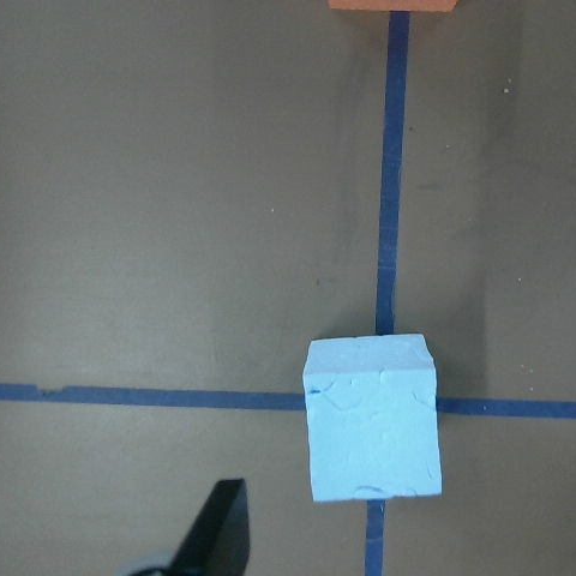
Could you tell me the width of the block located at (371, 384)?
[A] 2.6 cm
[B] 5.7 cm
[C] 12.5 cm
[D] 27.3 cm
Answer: B
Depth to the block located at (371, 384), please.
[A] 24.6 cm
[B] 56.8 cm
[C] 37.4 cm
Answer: A
